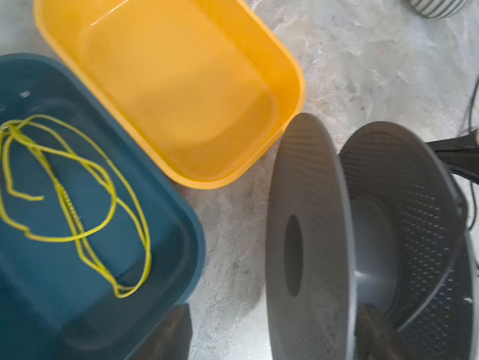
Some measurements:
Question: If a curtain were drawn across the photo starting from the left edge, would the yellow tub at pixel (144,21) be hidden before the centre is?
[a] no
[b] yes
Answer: [b]

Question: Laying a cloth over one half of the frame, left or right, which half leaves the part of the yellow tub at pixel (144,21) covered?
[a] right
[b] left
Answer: [b]

